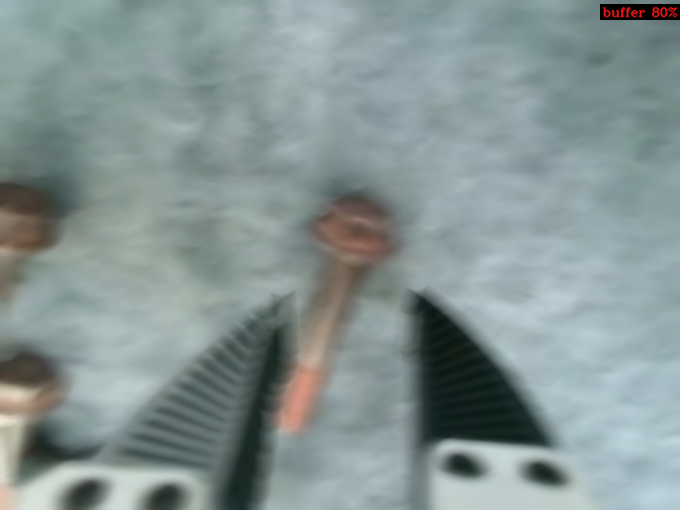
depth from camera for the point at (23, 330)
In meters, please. 0.137
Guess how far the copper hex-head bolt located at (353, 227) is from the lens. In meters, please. 0.112
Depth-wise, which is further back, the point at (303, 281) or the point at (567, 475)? point at (303, 281)
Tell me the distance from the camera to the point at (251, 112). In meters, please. 0.111
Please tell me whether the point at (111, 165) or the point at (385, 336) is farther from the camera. point at (385, 336)
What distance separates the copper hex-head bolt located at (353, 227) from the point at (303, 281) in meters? 0.025
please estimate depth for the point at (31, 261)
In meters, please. 0.127
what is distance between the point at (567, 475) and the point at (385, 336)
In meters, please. 0.069
